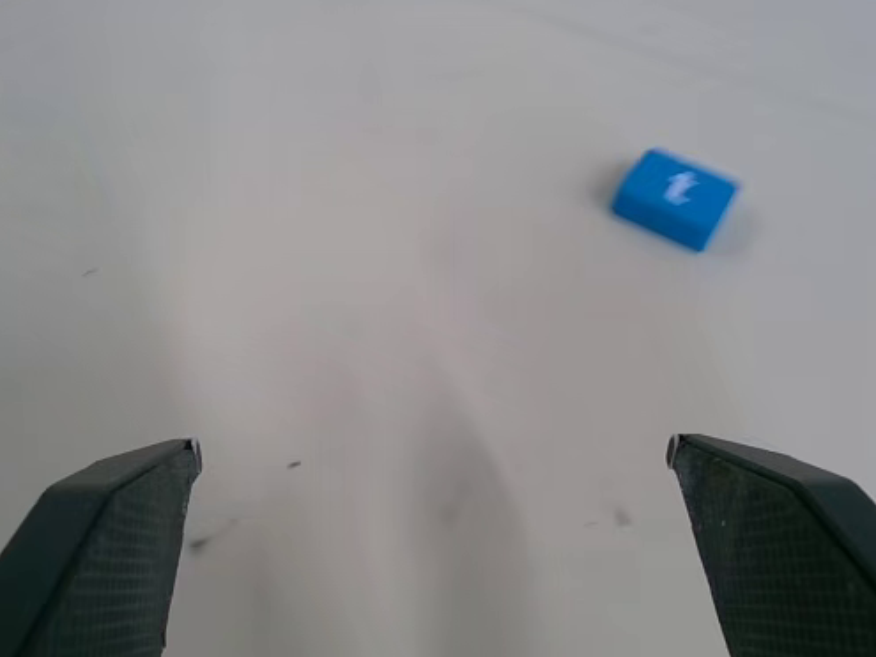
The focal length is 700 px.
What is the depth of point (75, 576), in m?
0.064
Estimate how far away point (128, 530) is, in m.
0.076
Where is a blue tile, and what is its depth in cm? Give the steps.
Pixel: (680, 200)
Edges: (627, 176), (720, 218)
Apparent size = √((720 − 627)² + (218 − 176)²) = 102 px
True size ≈ 3.3 cm
Depth = focal length × true size / apparent size = 700 × 3.3 / 102 = 22.6 cm
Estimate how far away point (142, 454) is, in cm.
9.8
